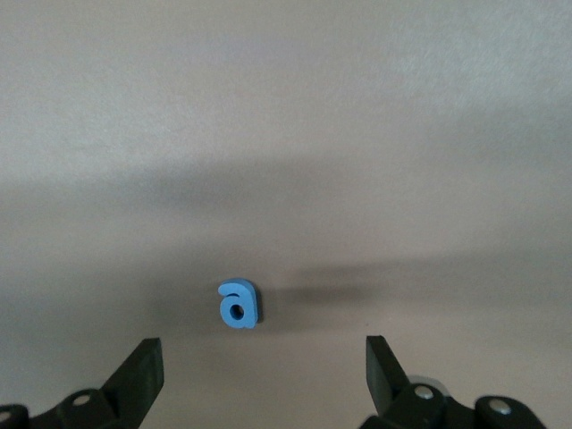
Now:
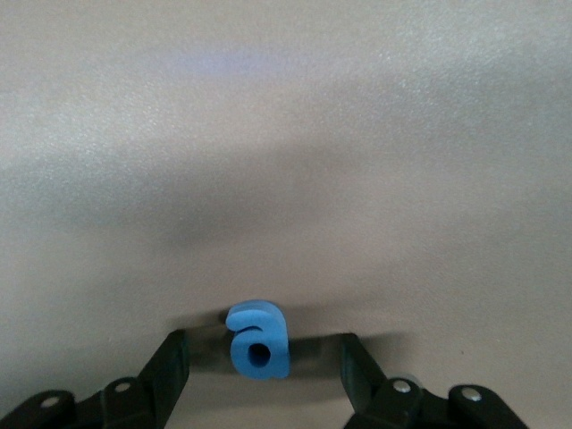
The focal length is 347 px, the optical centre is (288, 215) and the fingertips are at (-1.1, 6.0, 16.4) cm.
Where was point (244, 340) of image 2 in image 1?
[228, 302]
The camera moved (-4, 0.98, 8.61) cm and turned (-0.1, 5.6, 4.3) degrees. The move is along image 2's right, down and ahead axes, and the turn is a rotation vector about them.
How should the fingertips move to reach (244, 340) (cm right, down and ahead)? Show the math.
Same point in image 1: (228, 302)
Lens distortion: small
Corrected for the turn = (228, 302) rotated by (0.1, -5.6, -4.3) degrees = (199, 309)
Shift in x = 199 - 244 = -45 px
Pixels from centre = 199 - 288 = -89 px
Depth = (focal length · move right - pixels from centre · move ahead) / shift = (347 · (-4) - (-89) · 8.61) / (-45) = (-1388 - (-766.29)) / (-45) = -621.71 / (-45) = 13.8 cm
Right of the camera = (x - centre x) · depth / focal length = (244 - 288) · 13.8 / 347 = -1.7 cm
Down from the camera = (y - centre y) · depth / focal length = (340 - 215) · 13.8 / 347 = 5.0 cm
From the fingertips = (right, down, depth) - fingertips = (-1.7, 5.0, 13.8) - (-1.1, 6.0, 16.4) = (-0.6, -1.0, -2.6) cm
Between the fingers? maybe
